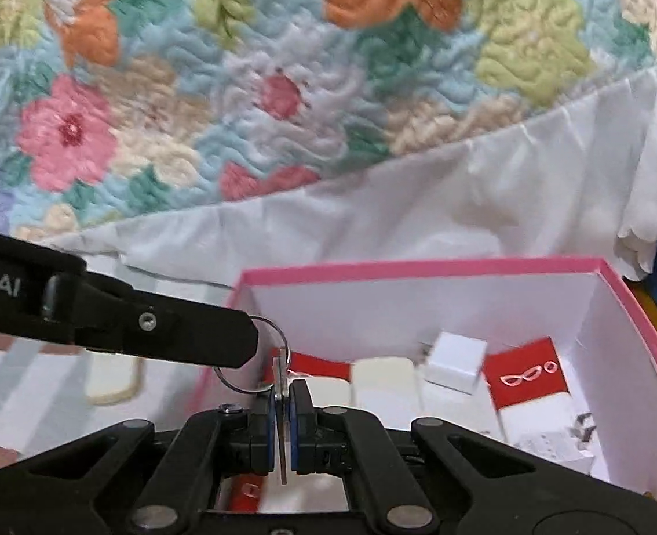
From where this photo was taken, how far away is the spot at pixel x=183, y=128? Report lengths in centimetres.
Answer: 41 cm from the camera.
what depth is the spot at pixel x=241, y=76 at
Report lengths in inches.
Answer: The camera is 13 in from the spot at pixel x=241, y=76.
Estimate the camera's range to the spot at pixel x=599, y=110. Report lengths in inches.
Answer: Roughly 13 in.
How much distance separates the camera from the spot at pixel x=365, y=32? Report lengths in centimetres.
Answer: 29 cm or so.
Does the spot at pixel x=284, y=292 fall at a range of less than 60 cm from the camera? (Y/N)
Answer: Y
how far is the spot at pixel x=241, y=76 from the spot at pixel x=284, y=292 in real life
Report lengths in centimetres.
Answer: Just about 19 cm.
